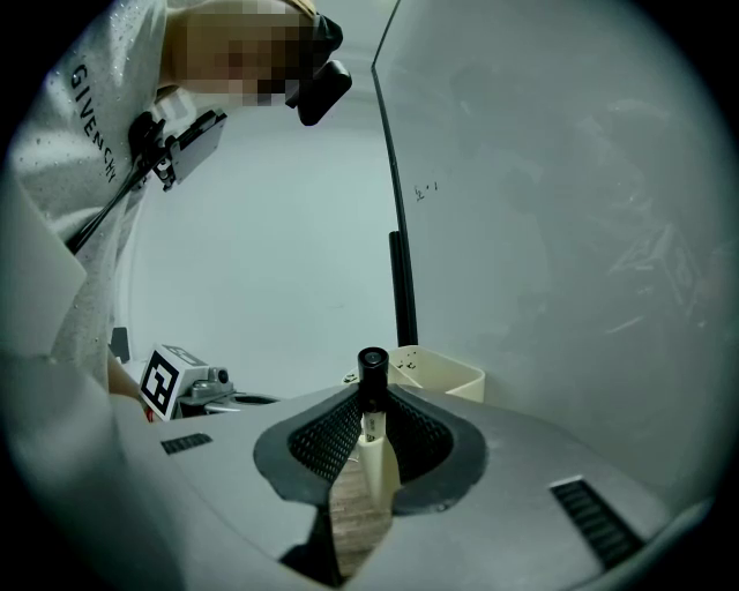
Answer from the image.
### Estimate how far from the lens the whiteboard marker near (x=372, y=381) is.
Roughly 9.4 centimetres

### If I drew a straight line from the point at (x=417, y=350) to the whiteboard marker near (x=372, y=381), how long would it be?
Roughly 12.7 centimetres

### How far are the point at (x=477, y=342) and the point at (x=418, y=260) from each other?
Roughly 11.6 centimetres

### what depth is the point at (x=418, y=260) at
Roughly 20.5 centimetres

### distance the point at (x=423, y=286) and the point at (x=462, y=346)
Roughly 8.2 centimetres

